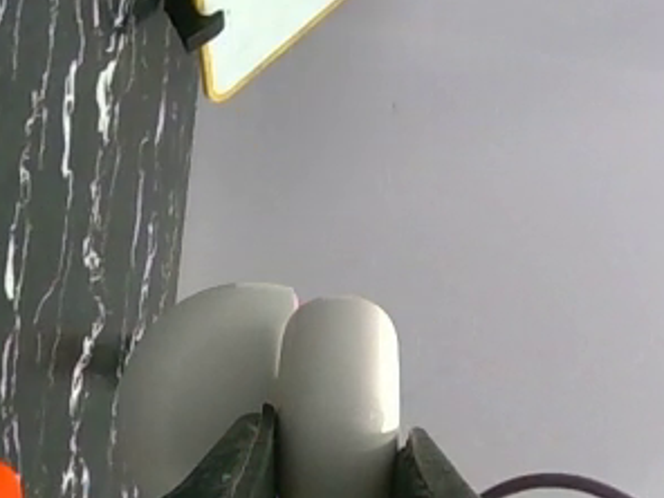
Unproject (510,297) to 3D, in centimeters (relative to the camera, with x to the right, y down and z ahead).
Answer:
(14.9, 4.1, 73.5)

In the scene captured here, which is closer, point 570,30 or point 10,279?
point 10,279

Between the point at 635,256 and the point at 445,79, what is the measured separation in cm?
21.3

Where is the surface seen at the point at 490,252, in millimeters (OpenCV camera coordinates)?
(131, 4, 732)

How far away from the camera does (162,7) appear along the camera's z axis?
551 millimetres

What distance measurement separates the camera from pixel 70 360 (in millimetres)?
450

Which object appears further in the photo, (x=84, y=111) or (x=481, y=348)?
(x=481, y=348)

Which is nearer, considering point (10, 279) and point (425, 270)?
point (10, 279)

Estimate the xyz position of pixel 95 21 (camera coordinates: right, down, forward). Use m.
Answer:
(-0.111, -0.106, 0.427)

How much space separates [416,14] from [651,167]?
0.226 metres

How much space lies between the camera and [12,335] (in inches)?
14.44

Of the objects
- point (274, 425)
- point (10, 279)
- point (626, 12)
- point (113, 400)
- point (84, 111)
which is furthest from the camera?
point (626, 12)

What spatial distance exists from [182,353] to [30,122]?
0.241 m

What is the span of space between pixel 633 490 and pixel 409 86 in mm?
395

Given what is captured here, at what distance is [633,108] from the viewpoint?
713mm

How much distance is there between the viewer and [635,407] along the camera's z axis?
29.00 inches

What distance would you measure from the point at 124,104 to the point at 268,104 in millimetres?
247

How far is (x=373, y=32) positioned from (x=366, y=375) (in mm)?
614

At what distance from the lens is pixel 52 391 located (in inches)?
16.77

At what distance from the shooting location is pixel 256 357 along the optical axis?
0.491 feet

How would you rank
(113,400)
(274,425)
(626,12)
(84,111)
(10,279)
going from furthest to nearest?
(626,12) → (113,400) → (84,111) → (10,279) → (274,425)

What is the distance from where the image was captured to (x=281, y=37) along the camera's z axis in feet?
2.076

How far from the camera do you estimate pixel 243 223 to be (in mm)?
739
